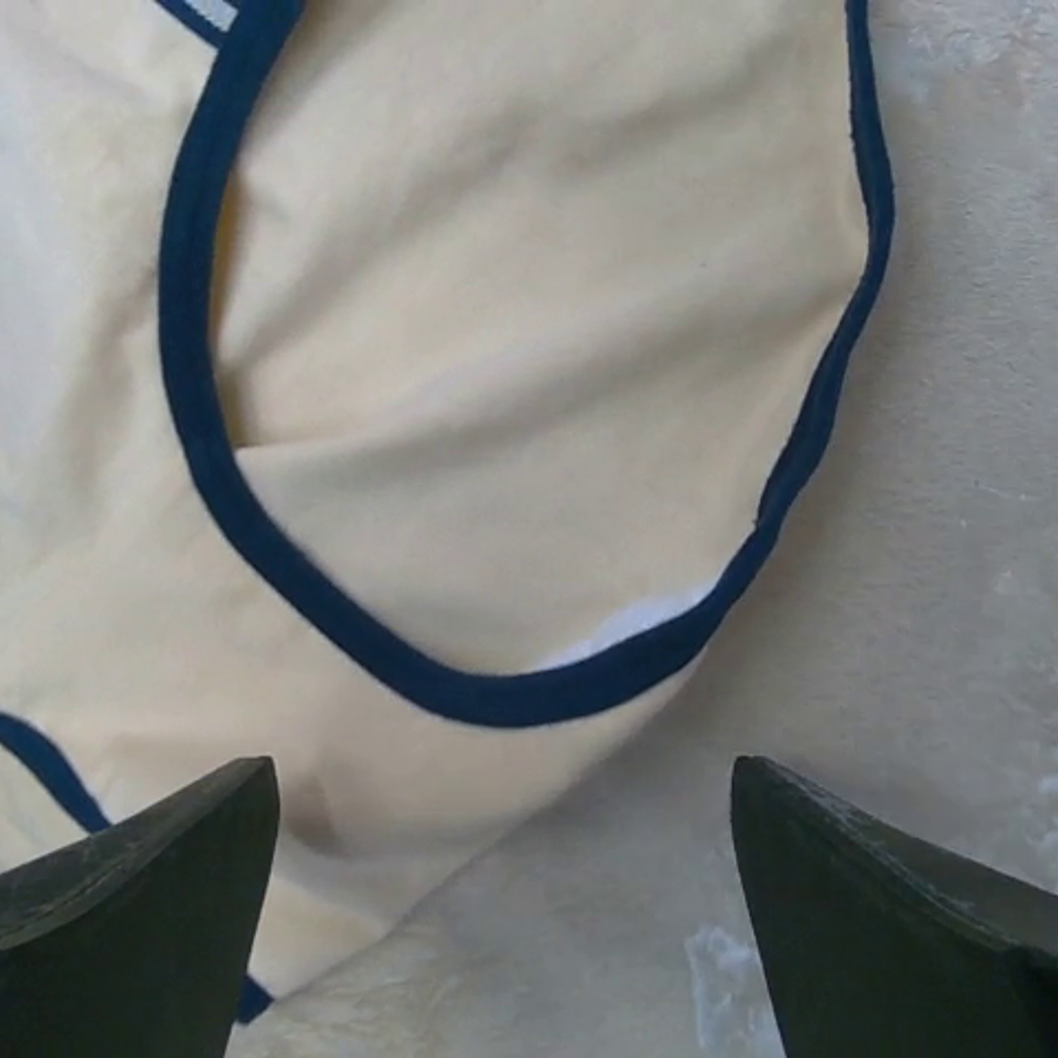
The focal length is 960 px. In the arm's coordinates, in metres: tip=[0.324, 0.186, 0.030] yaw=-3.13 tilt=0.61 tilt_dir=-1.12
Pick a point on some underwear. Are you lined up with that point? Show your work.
Underwear: at (201, 391)
Spot straight below the gripper: (533, 725)
Offset right in the picture ≈ -0.060 m
Offset up in the picture ≈ 0.057 m
Picture right, in the arm's axes = (cos(yaw), sin(yaw)) = (cos(-3.13), sin(-3.13)) = (-1.000, -0.012)
Picture up, in the arm's axes = (-sin(yaw), cos(yaw)) = (0.012, -1.000)
Move = offset right × picture right + offset up × picture up = -0.060 × (-1.000, -0.012) + 0.057 × (0.012, -1.000) = (0.061, -0.056) m
Target = tip + move = (0.324, 0.186) + (0.061, -0.056) = (0.385, 0.130) m
Distance to move = √(0.061² + (-0.056)²) = 0.083 m
Lined up (within 0.02 m)? 0.083 ≥ 0.02, so no
